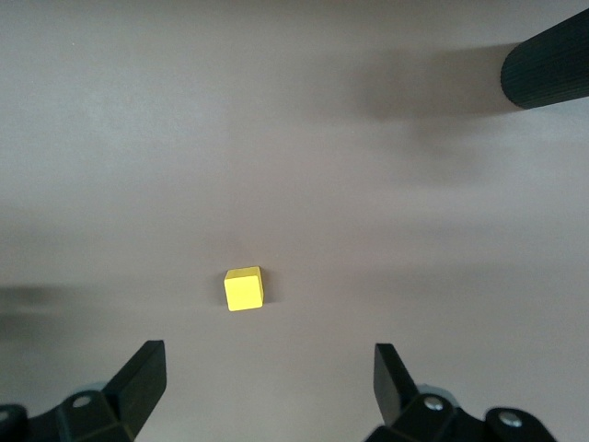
Say the depth of the block at x=244, y=288.
Its depth is about 20.3 inches.
Please tell me the depth of the dark cylinder at x=548, y=64 as seen from the camera.
It's 16.2 inches away.
Give the depth of point x=303, y=40 relative to the camera.
It's 19.8 inches away.
Is point x=402, y=110 less than 10 inches out from the lens? (yes/no)
no
Are the camera and point x=503, y=268 separated by more than 50 inches? (yes/no)
no
